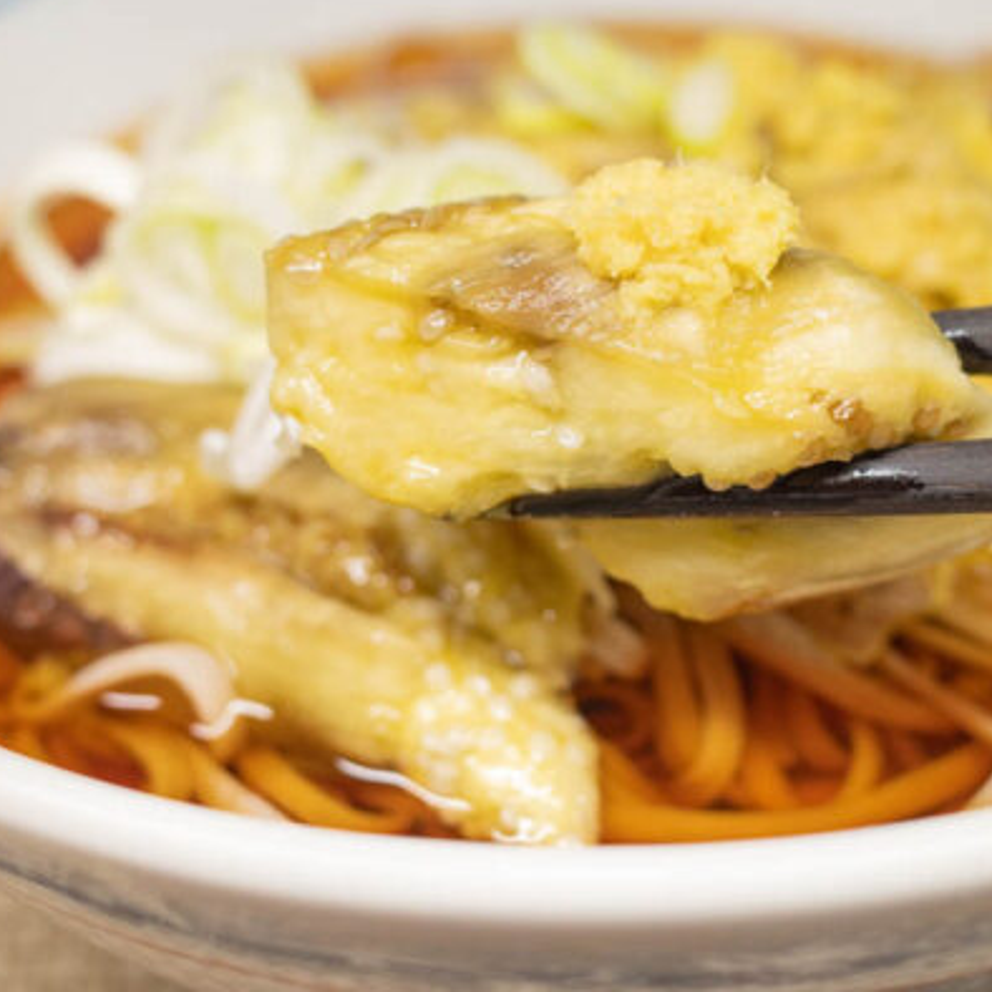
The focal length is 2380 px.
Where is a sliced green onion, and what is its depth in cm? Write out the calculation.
Position in the image: (592, 74)
Opposite edges: (519, 36), (658, 112)
Span in pixels = sqrt((658 - 519)^2 + (112 - 36)^2) = 158 px
Actual span: about 1.9 cm
Distance = focal length * actual span / span in pixels = 2380 * 1.9 / 158 = 28.6 cm
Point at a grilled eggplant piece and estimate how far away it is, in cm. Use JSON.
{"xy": [623, 373], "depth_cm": 17.7}
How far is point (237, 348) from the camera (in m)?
0.244
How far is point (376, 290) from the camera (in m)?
0.183
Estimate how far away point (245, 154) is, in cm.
26.3
